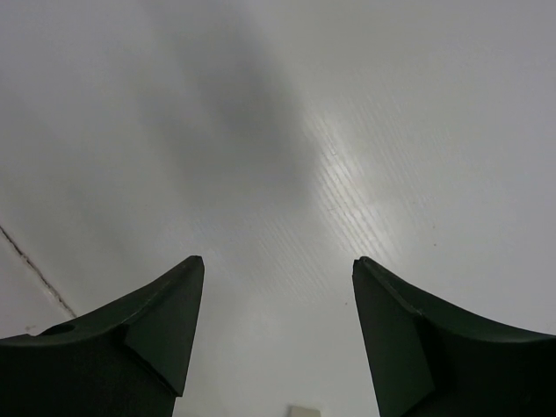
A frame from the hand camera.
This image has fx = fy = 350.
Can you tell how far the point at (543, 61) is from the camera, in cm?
Maybe 27.8 cm.
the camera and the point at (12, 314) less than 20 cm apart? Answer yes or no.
No
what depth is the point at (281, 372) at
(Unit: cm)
Looks like 34.9 cm.
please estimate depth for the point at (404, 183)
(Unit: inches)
Roughly 11.9 in.
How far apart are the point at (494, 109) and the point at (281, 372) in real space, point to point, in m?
Just about 0.315 m.
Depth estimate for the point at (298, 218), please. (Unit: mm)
Close to 311 mm.
